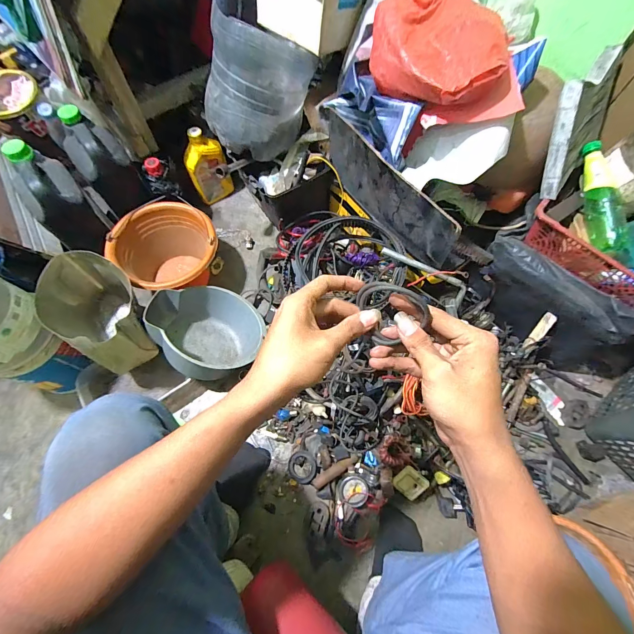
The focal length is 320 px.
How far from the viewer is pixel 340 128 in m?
0.714

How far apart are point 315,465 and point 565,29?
1.021 metres

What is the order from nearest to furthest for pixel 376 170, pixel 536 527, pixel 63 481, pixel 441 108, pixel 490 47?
pixel 536 527 < pixel 63 481 < pixel 490 47 < pixel 441 108 < pixel 376 170

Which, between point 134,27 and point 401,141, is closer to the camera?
point 401,141

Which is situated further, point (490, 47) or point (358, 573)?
point (358, 573)

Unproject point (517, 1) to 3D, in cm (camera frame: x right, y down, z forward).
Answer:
(39.2, -61.7, 61.8)

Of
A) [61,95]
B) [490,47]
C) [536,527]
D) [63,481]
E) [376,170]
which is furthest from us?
[61,95]

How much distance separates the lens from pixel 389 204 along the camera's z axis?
719 mm

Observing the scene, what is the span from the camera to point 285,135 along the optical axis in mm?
791

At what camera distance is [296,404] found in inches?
29.24

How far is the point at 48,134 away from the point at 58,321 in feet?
1.627

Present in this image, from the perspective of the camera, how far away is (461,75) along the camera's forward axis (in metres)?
0.497

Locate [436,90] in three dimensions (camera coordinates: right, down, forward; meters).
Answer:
(0.192, -0.361, 0.505)

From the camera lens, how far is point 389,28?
0.529 meters

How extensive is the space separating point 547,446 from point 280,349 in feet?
2.560

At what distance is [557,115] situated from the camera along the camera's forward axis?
21.68 inches

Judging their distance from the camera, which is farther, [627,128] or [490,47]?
[627,128]

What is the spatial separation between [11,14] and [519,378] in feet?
4.285

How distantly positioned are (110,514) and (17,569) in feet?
0.215

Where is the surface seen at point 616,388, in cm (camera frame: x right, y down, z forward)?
(73.4, 17.5, 77.6)

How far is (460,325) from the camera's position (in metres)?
0.280

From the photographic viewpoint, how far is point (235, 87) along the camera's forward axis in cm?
69.4

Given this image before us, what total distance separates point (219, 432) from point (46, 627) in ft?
0.554
